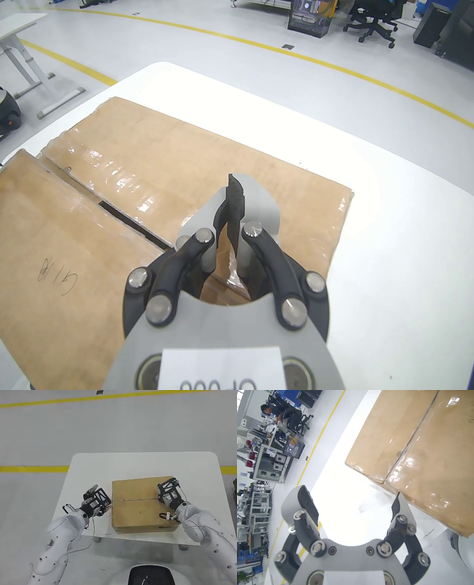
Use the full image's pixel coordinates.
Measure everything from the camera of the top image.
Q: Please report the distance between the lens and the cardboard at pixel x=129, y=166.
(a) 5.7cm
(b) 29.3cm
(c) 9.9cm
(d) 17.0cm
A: d
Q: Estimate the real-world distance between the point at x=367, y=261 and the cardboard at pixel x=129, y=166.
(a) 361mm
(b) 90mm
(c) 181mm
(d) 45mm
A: a
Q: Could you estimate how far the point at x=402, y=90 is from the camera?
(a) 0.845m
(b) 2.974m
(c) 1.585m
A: c
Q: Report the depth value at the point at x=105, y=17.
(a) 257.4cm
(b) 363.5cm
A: a
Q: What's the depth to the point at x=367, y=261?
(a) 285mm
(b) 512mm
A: a
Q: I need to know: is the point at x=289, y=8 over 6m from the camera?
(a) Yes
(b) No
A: b
